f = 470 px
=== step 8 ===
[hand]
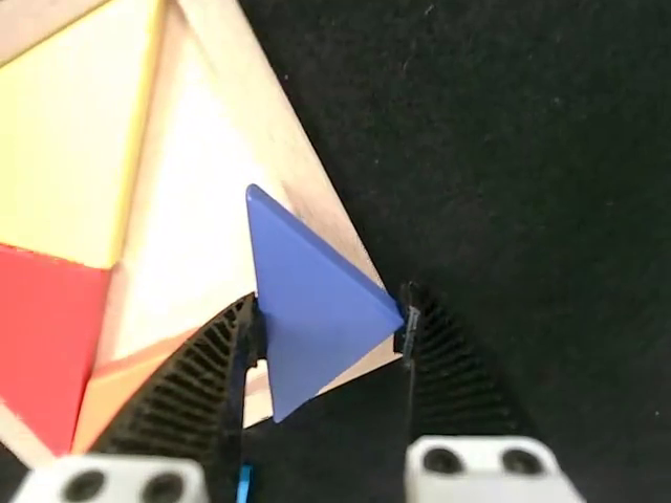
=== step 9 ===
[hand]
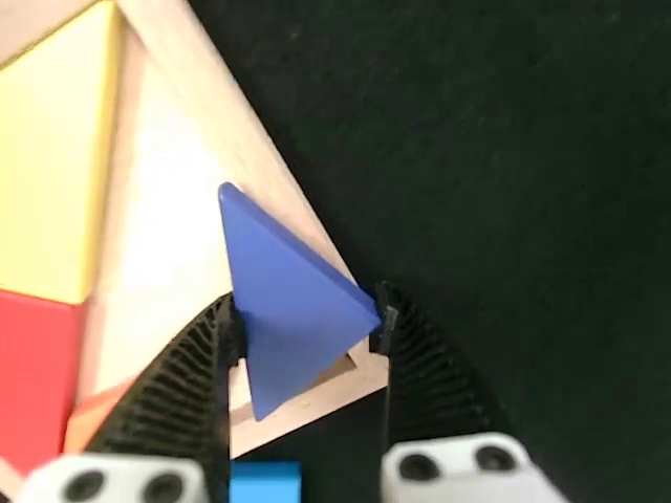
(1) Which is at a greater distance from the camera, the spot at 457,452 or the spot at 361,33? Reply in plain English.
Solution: Comparing how far the spot at 457,452 and the spot at 361,33 are from the camera, the farther is the spot at 361,33.
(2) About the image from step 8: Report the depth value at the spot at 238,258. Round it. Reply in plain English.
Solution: The spot at 238,258 has a depth from the camera of 14 cm.
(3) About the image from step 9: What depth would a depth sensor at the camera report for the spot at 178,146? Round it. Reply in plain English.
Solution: The depth at the spot at 178,146 is 11 cm.
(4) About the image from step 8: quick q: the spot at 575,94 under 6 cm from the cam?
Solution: No.
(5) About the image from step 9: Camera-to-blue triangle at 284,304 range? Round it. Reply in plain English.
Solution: Seen from the camera, the blue triangle at 284,304 lies at a depth of 12 cm.
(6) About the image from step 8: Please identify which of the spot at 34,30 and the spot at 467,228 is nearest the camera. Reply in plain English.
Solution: Out of the spot at 34,30 and the spot at 467,228, closest to the camera is the spot at 34,30.
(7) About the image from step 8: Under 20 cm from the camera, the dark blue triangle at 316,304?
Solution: Yes.
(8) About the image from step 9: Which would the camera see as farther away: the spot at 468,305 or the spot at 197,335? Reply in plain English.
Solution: Between the spot at 197,335 and the spot at 468,305, the one that lies farther from the camera is the spot at 468,305.
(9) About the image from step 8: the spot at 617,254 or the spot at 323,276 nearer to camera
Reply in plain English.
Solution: Depth-wise, of the spot at 617,254 and the spot at 323,276, the nearer is the spot at 323,276.
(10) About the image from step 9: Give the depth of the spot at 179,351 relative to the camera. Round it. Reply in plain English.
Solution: Along the camera's viewing axis, the spot at 179,351 is 10 cm out.
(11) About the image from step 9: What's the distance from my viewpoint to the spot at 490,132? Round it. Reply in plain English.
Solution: The camera sees the spot at 490,132 at a depth of 12 cm.
